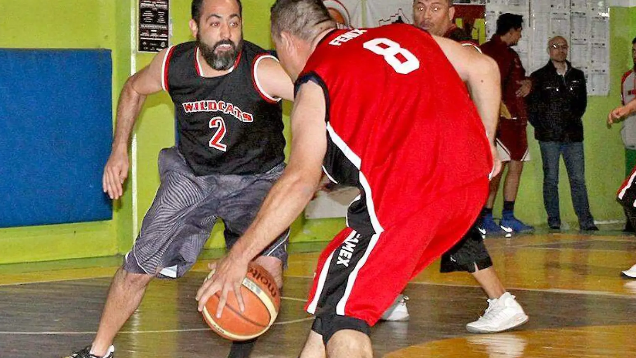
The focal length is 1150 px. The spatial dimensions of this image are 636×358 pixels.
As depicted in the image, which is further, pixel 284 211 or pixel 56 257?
pixel 56 257

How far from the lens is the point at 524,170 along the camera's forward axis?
15290 mm

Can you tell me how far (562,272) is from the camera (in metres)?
10.0

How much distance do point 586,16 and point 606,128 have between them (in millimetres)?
1610

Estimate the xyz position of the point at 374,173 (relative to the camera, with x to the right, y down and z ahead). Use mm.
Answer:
(207, -19, 4216)

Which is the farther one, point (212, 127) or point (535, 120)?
point (535, 120)

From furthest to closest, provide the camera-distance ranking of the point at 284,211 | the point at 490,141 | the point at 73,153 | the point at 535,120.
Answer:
1. the point at 535,120
2. the point at 73,153
3. the point at 490,141
4. the point at 284,211

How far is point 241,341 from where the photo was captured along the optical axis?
18.9 feet

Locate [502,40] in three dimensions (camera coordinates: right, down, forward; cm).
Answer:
(220, -164, 1356)

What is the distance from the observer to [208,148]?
6.00 m

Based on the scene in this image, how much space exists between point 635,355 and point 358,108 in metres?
3.03

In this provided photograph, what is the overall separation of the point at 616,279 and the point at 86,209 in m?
5.47

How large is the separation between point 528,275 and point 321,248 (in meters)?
3.24

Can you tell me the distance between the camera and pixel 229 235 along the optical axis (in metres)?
6.07

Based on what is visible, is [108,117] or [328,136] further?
[108,117]

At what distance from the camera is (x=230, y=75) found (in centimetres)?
593

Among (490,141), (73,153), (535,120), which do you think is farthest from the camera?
(535,120)

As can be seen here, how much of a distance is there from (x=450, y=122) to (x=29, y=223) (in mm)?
8049

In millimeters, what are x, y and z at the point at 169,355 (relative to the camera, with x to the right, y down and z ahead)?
(-842, 1002, 6533)

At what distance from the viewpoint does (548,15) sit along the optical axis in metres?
15.5

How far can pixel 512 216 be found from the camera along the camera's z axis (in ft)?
45.8

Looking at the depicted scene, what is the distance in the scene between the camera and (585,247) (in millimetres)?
12041

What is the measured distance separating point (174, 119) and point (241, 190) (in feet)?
21.5
